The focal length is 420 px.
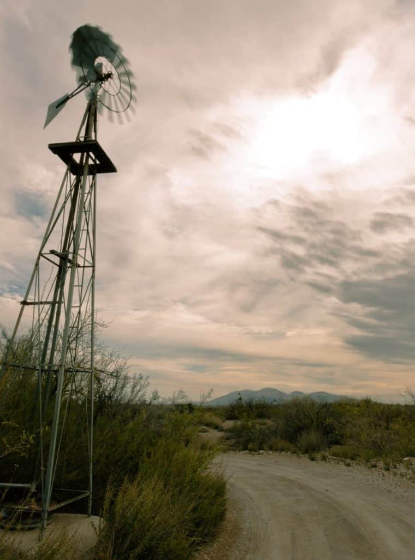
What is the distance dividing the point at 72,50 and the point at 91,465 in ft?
25.0

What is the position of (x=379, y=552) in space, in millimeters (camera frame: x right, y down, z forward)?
(2788, 4418, 6840)

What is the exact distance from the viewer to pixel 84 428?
905 cm

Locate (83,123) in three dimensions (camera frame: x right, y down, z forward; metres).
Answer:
(-2.43, -3.04, 8.23)

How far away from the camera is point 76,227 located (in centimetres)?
754

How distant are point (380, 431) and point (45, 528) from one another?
15144 mm

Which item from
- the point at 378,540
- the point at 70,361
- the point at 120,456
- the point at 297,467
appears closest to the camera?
the point at 378,540

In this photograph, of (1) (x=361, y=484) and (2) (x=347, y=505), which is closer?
(2) (x=347, y=505)

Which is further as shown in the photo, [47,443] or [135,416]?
[135,416]

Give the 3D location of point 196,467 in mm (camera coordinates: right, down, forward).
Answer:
(-228, 3807, 8578)

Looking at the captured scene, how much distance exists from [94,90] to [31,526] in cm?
776

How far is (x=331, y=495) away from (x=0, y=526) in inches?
294

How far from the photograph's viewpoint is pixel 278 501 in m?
9.84

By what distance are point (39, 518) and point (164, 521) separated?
85.1 inches

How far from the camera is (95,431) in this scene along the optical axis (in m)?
8.81

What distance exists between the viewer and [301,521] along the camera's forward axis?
8359mm

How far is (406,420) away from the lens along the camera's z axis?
19875 millimetres

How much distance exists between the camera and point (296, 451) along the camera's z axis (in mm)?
17344

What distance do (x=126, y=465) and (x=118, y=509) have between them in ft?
11.2

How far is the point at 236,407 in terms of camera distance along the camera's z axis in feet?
89.2

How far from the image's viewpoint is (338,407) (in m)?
21.5

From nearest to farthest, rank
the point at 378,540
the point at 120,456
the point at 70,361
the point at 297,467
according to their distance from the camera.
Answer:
the point at 378,540
the point at 120,456
the point at 70,361
the point at 297,467

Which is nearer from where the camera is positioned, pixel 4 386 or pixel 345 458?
pixel 4 386
